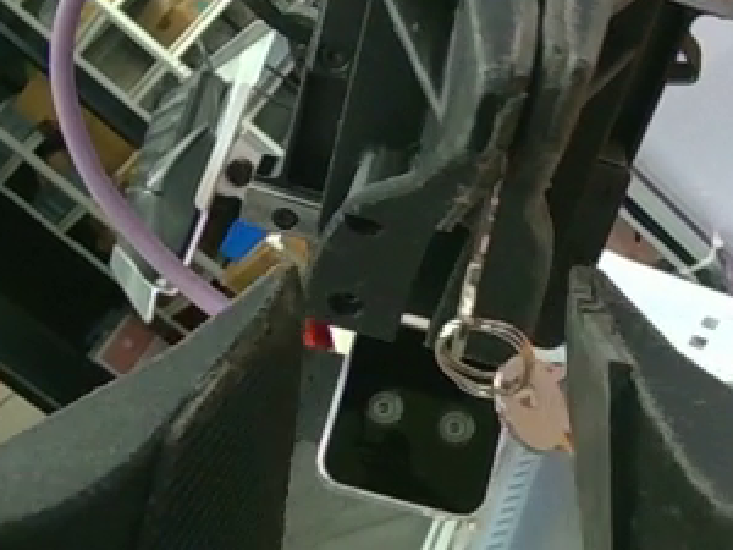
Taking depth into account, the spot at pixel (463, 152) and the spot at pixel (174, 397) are 5.1 cm apart.
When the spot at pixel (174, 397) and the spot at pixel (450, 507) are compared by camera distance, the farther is the spot at pixel (450, 507).
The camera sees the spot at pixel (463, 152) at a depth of 13.1 cm.
